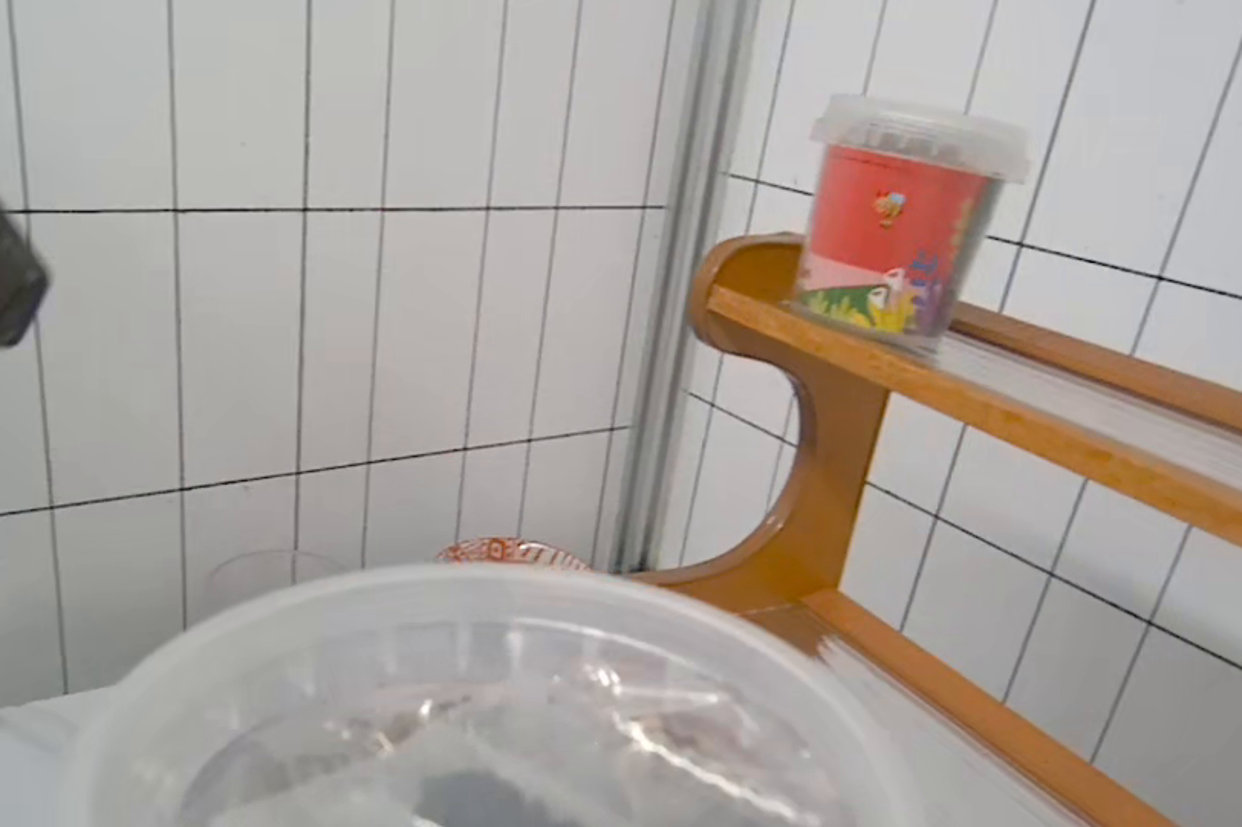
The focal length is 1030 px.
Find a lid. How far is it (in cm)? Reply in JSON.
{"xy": [955, 141], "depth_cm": 32.1}
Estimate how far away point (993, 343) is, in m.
0.378
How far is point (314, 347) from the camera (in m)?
0.699
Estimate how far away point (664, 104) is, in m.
0.768
